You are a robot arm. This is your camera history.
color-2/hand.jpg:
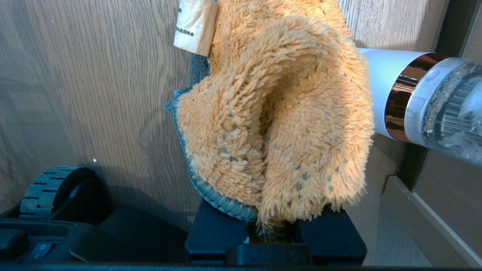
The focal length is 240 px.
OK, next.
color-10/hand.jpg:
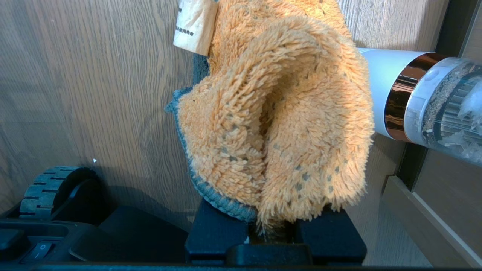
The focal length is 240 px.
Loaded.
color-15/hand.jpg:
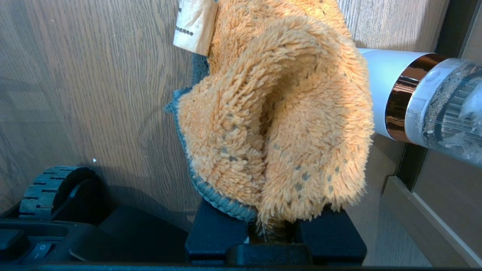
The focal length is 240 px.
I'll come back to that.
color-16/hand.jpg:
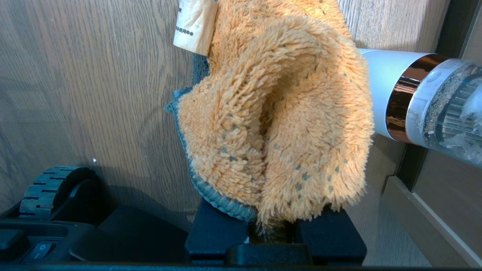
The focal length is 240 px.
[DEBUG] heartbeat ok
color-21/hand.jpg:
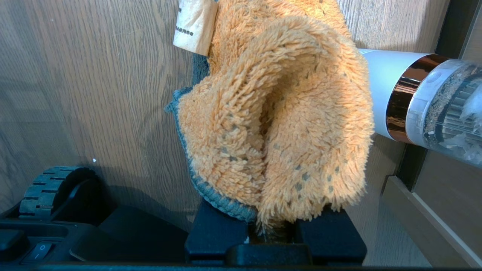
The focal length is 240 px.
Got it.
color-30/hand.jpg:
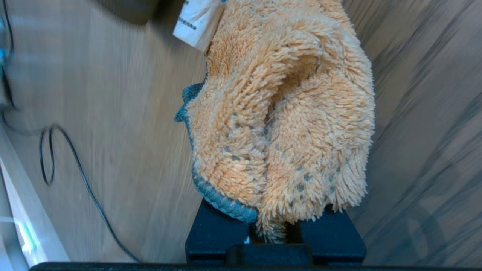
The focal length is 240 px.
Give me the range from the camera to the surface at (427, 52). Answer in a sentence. I'd say 12.4 cm.
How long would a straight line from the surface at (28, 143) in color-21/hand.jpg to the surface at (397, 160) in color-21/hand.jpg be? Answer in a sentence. It's about 70.2 cm.
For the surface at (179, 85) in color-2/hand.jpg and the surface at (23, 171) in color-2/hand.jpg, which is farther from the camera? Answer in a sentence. The surface at (23, 171) in color-2/hand.jpg lies farther out.
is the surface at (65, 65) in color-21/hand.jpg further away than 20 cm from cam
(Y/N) Y
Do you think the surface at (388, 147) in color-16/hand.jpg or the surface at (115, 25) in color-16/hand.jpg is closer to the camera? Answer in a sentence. It's the surface at (115, 25) in color-16/hand.jpg.
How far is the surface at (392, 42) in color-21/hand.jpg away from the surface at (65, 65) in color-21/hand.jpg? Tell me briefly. Close to 51.4 cm.
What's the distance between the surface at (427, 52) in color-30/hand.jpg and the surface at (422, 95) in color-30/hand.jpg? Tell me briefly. roughly 2.2 cm
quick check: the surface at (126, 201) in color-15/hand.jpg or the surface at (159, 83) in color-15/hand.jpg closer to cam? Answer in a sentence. The nearer one is the surface at (159, 83) in color-15/hand.jpg.
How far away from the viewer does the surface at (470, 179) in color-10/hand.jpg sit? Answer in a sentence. It's about 32.0 cm away.
